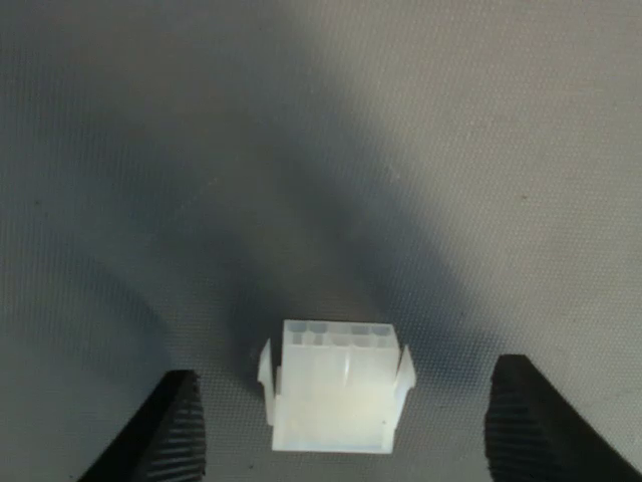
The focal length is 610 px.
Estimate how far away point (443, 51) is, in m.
0.108
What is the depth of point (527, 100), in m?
0.112
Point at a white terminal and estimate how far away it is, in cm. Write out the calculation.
Pixel: (344, 384)
Edges: (263, 384), (409, 389)
Apparent size = √((409 - 263)² + (389 - 384)²) = 146 px
Physical size ≈ 2.9 cm
Depth = focal length · physical size / apparent size = 610 · 2.9 / 146 = 12.1 cm
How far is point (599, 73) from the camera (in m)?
0.111
